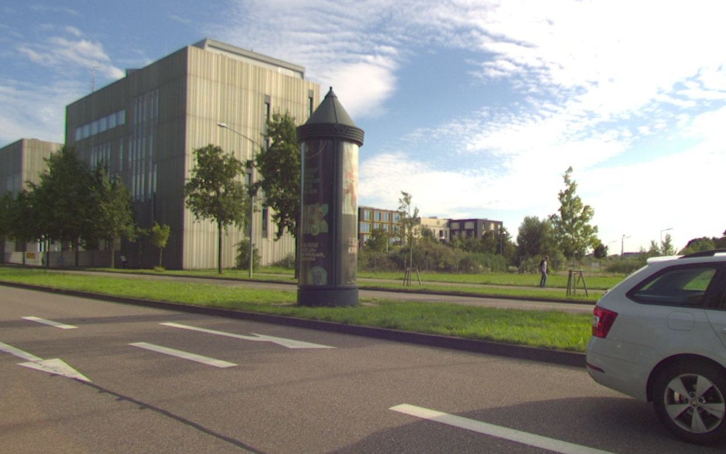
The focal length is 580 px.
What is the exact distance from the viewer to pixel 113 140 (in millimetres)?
79290

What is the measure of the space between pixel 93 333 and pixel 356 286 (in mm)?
5948

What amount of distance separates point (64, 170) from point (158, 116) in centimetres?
1127

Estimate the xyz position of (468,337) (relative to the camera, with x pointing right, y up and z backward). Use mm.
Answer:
(1620, -1629, -8754)

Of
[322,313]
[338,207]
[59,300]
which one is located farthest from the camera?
[59,300]

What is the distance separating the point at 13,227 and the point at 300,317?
272 feet

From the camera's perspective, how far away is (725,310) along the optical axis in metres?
4.09

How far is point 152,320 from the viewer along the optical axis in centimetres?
1345

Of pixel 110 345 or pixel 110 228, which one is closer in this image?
pixel 110 345

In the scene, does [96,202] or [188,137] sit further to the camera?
[188,137]

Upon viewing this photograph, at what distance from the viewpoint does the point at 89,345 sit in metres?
9.86

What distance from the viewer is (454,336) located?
28.9 ft

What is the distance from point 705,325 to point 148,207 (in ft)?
236

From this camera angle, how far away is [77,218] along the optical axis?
2451 inches

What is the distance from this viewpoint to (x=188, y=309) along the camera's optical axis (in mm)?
14993

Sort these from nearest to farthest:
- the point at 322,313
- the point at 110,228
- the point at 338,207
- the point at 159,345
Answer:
1. the point at 159,345
2. the point at 322,313
3. the point at 338,207
4. the point at 110,228

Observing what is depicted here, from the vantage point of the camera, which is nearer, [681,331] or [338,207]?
[681,331]

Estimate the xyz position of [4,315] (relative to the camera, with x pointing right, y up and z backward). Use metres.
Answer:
(-8.68, -2.11, -15.18)

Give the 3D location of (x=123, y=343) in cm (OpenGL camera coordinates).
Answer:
(-388, -186, -997)

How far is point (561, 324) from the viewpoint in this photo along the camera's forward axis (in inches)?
381

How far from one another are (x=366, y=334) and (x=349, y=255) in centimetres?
445

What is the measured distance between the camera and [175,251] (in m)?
65.3

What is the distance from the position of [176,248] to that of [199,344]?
191 feet
